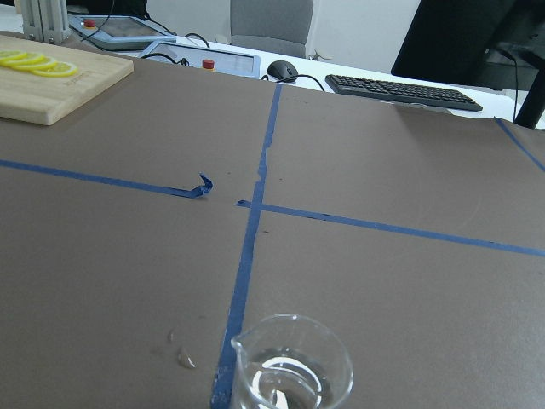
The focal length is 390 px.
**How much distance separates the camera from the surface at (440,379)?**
24.3 centimetres

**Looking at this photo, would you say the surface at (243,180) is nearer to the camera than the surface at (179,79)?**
yes

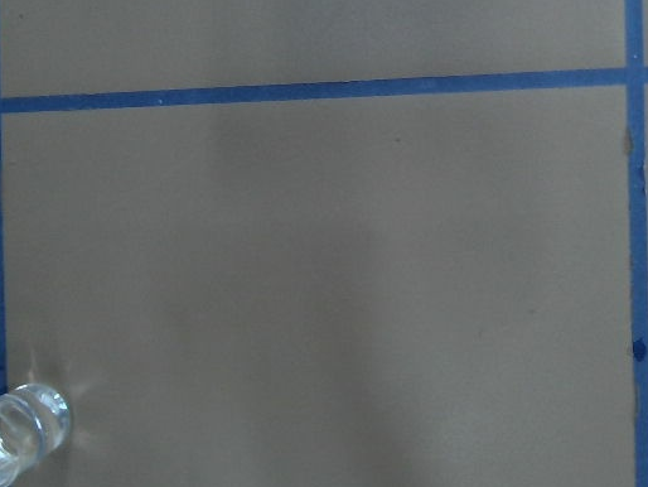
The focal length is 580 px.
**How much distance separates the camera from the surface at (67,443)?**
38.6 centimetres

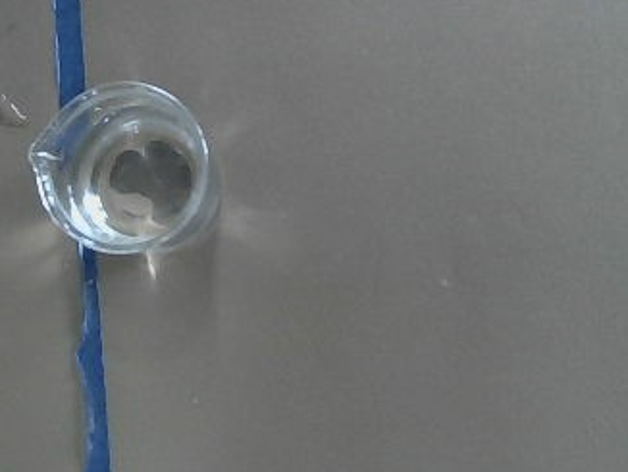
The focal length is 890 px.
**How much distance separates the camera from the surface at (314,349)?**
30.7 centimetres

